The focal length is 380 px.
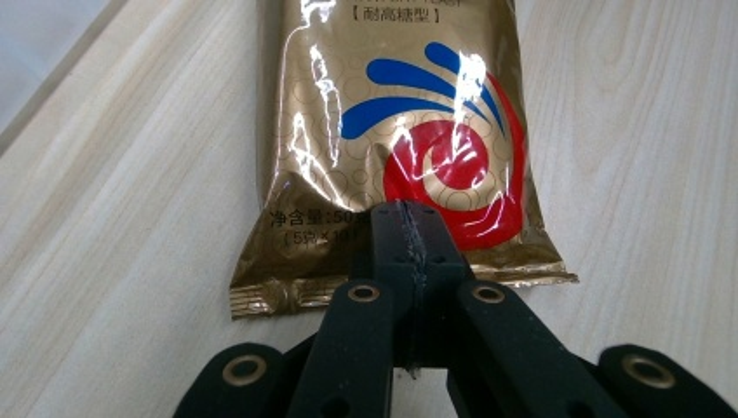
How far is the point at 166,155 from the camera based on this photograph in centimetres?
11.9

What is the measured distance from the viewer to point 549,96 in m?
0.140

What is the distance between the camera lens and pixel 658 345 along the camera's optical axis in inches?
4.61

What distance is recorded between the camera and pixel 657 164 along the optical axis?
137 millimetres

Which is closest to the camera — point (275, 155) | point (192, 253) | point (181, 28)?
point (275, 155)

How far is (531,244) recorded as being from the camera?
9.5cm

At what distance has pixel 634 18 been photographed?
0.157 metres

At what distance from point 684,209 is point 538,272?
0.263 feet

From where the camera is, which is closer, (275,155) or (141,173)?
(275,155)

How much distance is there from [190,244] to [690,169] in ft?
0.573

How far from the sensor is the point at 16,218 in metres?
0.108

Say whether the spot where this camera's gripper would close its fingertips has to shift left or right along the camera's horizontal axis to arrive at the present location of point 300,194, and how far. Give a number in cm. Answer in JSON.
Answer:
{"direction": "left", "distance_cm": 2.6}

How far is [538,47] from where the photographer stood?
0.482ft

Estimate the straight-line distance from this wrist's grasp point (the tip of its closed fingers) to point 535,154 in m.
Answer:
0.059

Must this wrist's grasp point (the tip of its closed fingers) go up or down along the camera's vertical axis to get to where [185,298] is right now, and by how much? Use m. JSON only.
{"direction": "down", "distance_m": 0.018}

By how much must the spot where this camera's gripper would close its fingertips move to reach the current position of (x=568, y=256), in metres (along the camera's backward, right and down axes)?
(-0.009, 0.055, 0.008)

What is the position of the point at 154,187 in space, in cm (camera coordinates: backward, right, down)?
(-11.5, -6.6, -0.7)

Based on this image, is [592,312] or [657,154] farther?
[657,154]

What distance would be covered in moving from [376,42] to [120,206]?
0.290ft

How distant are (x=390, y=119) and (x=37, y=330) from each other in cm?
10.9

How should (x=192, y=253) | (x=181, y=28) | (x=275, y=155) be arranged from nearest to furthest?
(x=275, y=155), (x=192, y=253), (x=181, y=28)

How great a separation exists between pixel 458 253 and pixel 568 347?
67 mm

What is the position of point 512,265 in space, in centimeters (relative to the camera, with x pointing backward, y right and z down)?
(-9.3, 3.5, 1.4)

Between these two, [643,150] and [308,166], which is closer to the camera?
[308,166]

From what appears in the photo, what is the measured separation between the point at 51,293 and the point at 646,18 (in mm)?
236

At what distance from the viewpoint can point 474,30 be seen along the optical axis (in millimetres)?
109

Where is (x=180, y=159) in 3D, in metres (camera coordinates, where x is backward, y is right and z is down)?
(-0.119, -0.060, -0.016)
